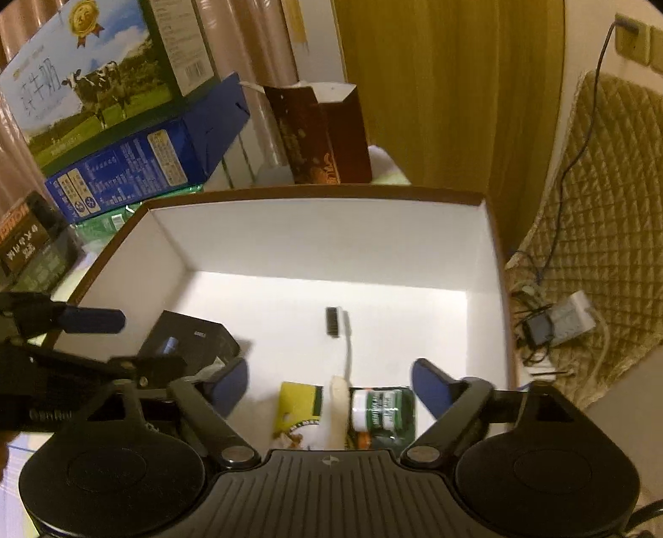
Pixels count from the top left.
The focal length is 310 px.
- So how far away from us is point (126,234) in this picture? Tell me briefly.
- The range from the camera to point (126,234) is 28.6 cm.
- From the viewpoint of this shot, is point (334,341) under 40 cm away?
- yes
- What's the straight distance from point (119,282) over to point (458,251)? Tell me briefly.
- The distance of point (119,282) from point (458,251) is about 33.4 cm.
